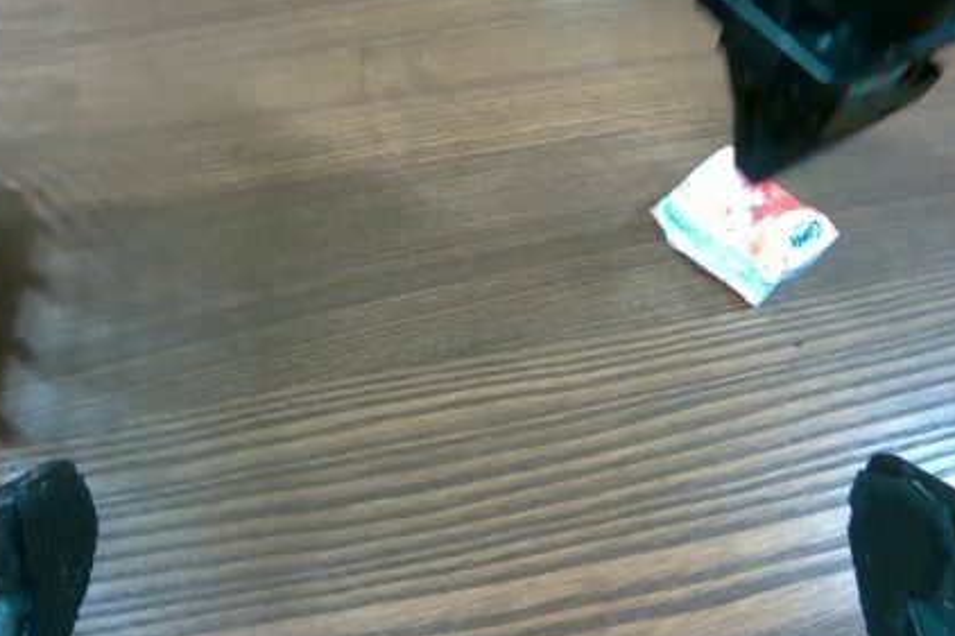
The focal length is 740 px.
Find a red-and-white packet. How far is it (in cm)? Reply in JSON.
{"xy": [736, 225], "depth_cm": 34.1}
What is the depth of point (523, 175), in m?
0.396
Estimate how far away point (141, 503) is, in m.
0.280
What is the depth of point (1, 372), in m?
0.308
